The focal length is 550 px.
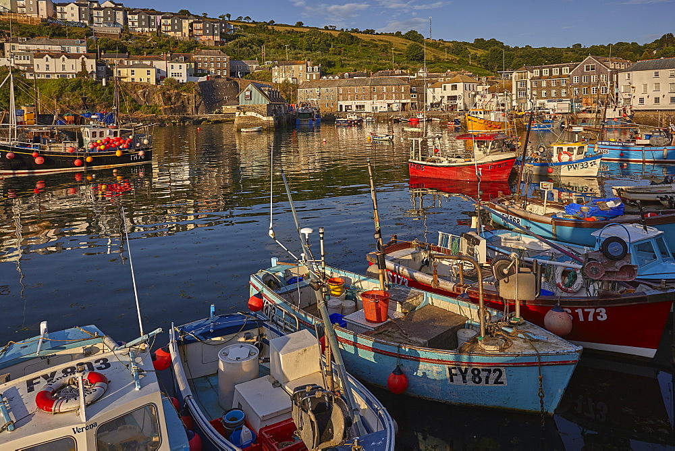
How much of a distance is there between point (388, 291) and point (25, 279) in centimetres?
1384

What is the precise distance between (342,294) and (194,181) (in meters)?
30.6

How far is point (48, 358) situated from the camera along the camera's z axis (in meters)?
9.93

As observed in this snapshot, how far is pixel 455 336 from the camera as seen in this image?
12.6 m

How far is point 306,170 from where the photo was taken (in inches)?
1887

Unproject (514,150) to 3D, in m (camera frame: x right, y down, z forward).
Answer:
(13.12, -5.52, 40.53)

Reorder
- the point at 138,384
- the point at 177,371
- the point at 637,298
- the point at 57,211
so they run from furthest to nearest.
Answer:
the point at 57,211, the point at 637,298, the point at 177,371, the point at 138,384

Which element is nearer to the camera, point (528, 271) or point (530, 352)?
point (530, 352)

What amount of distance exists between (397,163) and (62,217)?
31.1 meters

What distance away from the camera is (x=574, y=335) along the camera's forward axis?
1355 cm

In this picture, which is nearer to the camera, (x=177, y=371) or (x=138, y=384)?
(x=138, y=384)

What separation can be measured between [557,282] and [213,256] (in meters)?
13.4

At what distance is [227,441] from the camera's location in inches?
325

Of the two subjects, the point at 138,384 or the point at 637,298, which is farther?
the point at 637,298

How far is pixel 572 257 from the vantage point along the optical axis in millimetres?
15375

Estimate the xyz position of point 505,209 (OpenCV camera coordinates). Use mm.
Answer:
(7355, -693, 23906)

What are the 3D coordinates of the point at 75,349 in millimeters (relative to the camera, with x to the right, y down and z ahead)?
(-4772, 2254, 9961)

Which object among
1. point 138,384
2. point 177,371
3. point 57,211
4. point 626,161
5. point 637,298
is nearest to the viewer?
point 138,384

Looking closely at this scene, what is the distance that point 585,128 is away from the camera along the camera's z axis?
70938 millimetres

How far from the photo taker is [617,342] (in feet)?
43.6

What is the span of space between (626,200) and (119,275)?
22.0m

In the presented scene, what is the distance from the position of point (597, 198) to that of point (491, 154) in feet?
44.1

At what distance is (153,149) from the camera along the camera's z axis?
70812 mm
